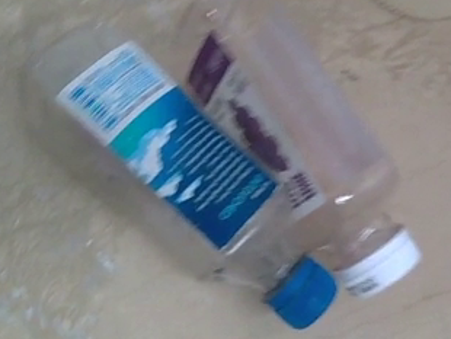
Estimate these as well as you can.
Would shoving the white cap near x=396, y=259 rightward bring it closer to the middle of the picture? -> no
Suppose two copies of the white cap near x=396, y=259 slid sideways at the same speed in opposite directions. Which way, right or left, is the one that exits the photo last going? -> left
